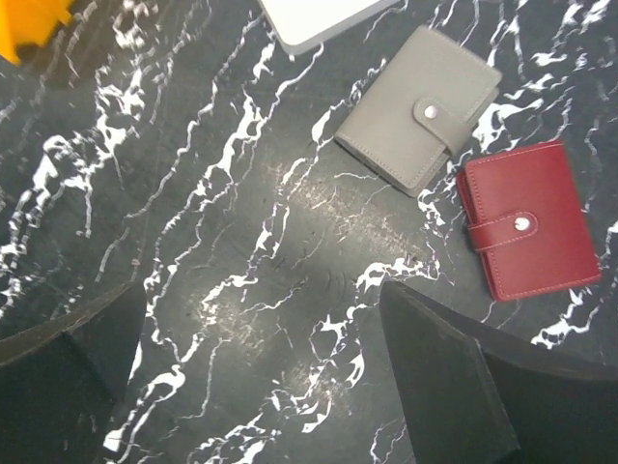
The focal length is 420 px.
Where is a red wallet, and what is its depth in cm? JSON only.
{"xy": [529, 234], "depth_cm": 29.4}
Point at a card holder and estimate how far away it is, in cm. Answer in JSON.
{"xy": [407, 128], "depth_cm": 30.6}
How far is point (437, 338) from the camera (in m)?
0.099
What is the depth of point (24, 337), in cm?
9.3
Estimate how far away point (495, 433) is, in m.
0.075
